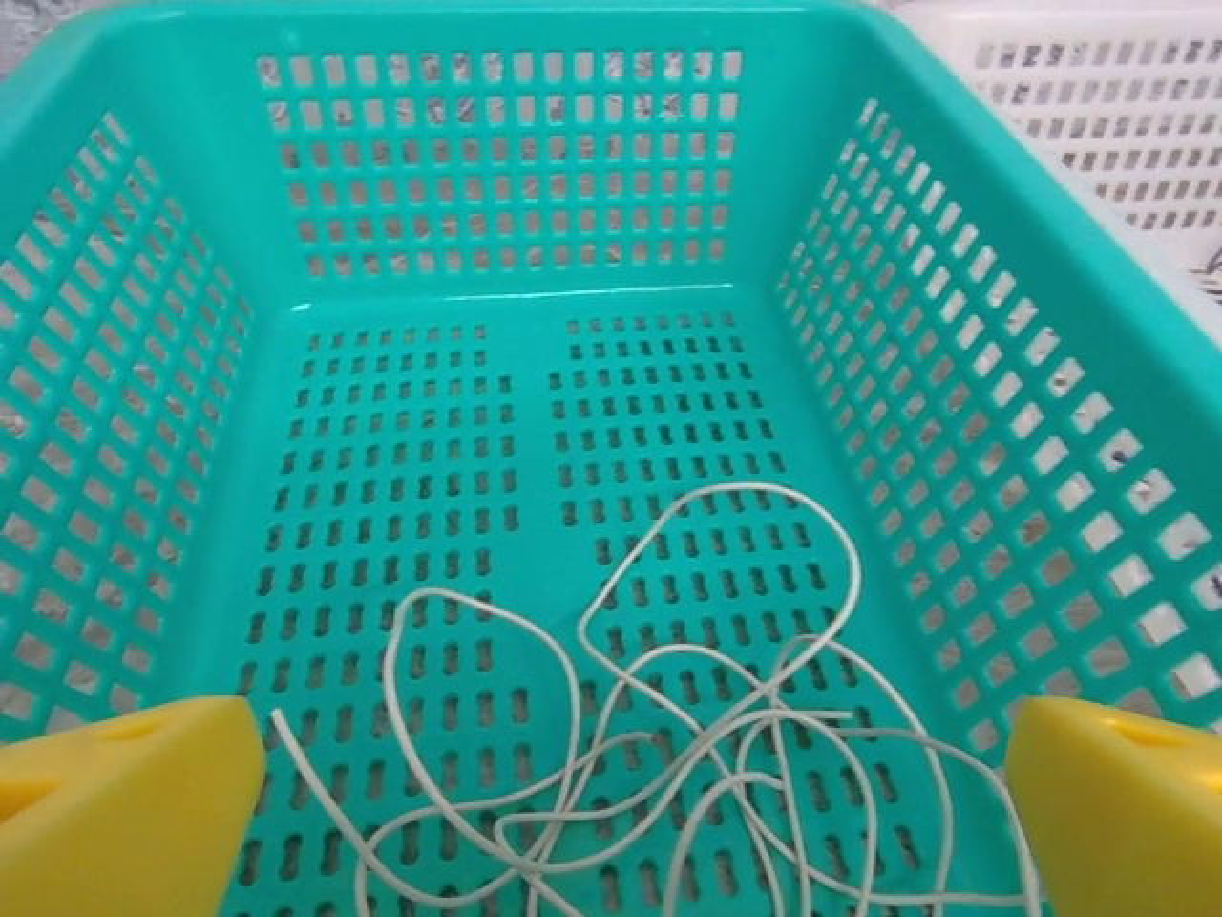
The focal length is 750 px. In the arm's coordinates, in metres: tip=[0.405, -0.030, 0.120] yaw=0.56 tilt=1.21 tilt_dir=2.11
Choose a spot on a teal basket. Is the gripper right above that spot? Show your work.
Teal basket: at (392, 297)
Spot straight below the gripper: below the picture
Error right in the picture ~ -0.091 m
Error up in the picture ~ 0.216 m
Picture right, in the arm's axes = (cos(yaw), sin(yaw)) = (cos(0.56), sin(0.56)) = (0.847, 0.531)
Picture up, in the arm's axes = (-sin(yaw), cos(yaw)) = (-0.531, 0.847)
Move = error right * picture right + error up * picture up = -0.091 * (0.847, 0.531) + 0.216 * (-0.531, 0.847) = (-0.192, 0.135) m
Goal = tip + move = (0.405, -0.030) + (-0.192, 0.135) = (0.213, 0.105) m
Length of the move = sqrt((-0.192)**2 + 0.135**2) = 0.235 m
Lined up (within 0.02 m)? 0.235 >= 0.02, so no
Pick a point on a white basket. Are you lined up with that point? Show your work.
White basket: at (1114, 85)
Spot straight below the gripper: below the picture
Error right in the picture ~ 0.201 m
Error up in the picture ~ 0.283 m
Picture right, in the arm's axes = (cos(yaw), sin(yaw)) = (cos(0.56), sin(0.56)) = (0.847, 0.531)
Picture up, in the arm's axes = (-sin(yaw), cos(yaw)) = (-0.531, 0.847)
Move = error right * picture right + error up * picture up = 0.201 * (0.847, 0.531) + 0.283 * (-0.531, 0.847) = (0.020, 0.346) m
Goal = tip + move = (0.405, -0.030) + (0.020, 0.346) = (0.425, 0.316) m
Length of the move = sqrt(0.020**2 + 0.346**2) = 0.347 m
Lined up (within 0.02 m)? 0.347 >= 0.02, so no
